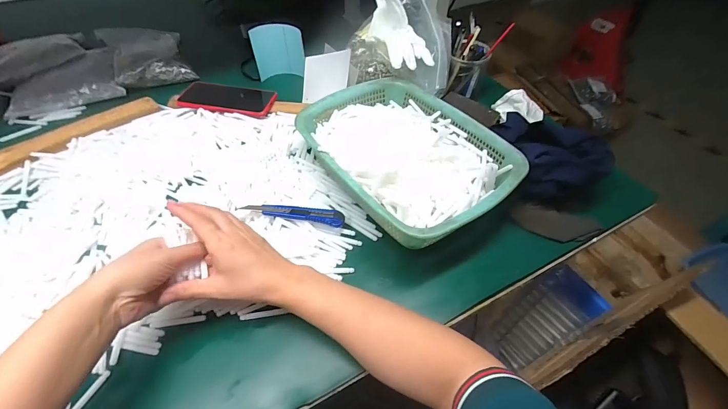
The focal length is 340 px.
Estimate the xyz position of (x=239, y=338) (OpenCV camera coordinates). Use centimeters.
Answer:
(-14.0, 15.0, 37.8)

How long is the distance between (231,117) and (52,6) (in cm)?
68.0

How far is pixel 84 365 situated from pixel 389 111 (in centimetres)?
46.9

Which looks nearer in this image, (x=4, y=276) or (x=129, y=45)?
(x=4, y=276)

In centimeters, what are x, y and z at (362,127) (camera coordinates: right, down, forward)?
(-0.2, -11.6, 50.8)

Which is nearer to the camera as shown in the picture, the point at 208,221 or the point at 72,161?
the point at 208,221

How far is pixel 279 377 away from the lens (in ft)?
1.15

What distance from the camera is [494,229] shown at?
1.535 ft

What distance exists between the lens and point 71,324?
0.26 m

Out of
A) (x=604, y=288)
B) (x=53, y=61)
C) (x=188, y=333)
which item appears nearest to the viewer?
(x=188, y=333)

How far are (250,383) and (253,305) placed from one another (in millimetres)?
81

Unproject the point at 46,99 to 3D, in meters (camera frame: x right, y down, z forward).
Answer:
(-0.551, -0.182, 0.586)

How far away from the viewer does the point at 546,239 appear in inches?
18.27

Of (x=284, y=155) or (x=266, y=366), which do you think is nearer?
(x=266, y=366)

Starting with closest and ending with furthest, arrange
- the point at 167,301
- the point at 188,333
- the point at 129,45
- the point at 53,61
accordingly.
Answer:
the point at 167,301 < the point at 188,333 < the point at 53,61 < the point at 129,45

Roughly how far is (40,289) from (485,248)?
1.776 ft

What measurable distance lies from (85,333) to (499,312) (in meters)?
0.62

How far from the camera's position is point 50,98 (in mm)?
588

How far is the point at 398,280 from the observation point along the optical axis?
42.3cm

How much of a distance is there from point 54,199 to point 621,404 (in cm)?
91.4

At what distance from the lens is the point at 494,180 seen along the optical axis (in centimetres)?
46.5

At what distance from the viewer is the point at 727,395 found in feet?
1.70

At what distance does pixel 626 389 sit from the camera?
0.54m
